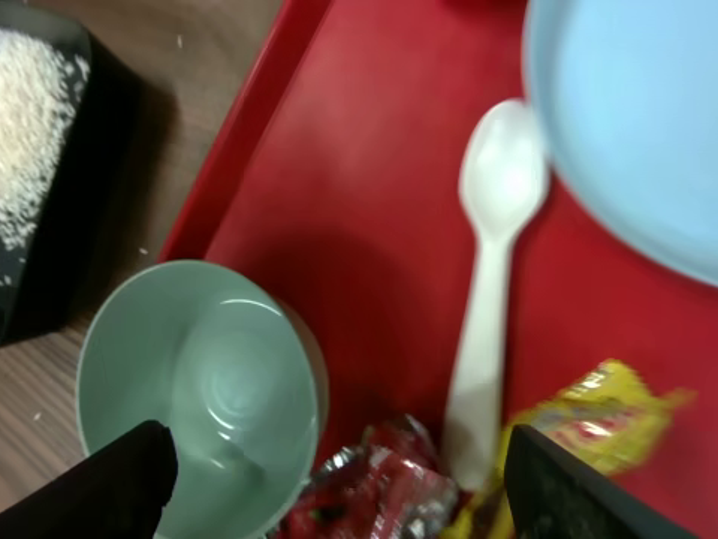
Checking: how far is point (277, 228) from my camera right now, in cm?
24cm
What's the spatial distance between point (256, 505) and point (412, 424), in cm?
8cm
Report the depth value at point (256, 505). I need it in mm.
215mm
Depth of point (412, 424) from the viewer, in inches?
7in
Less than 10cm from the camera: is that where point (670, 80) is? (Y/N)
N
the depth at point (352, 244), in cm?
23cm
